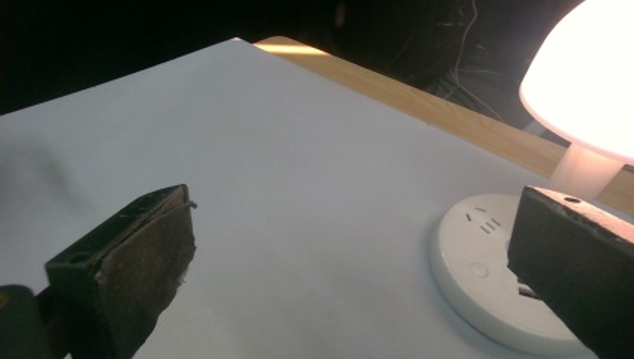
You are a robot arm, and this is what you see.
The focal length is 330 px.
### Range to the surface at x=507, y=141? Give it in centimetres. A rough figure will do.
39 cm.

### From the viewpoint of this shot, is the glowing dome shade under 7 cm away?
Nope.

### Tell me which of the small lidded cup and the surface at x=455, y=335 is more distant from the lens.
No small lidded cup in view.

